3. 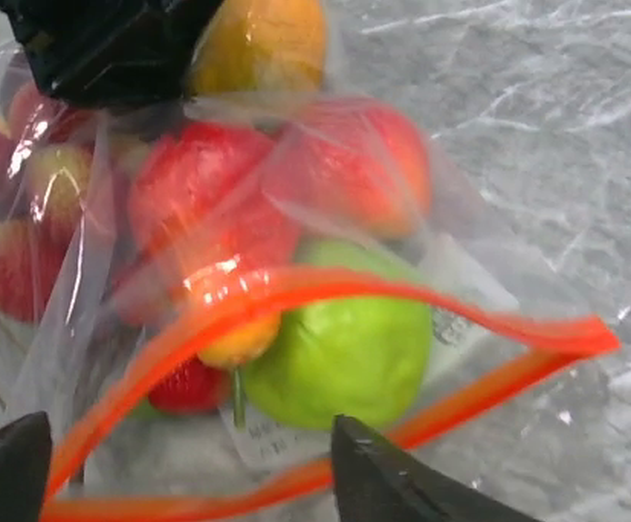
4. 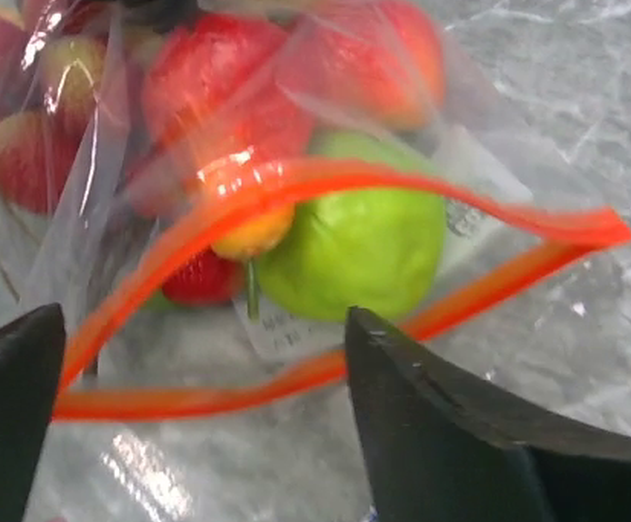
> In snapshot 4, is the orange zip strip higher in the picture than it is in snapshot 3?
Yes.
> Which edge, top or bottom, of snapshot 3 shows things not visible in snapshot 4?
Top.
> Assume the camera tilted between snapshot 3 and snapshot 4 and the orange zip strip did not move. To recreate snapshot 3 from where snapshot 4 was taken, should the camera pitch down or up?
Up.
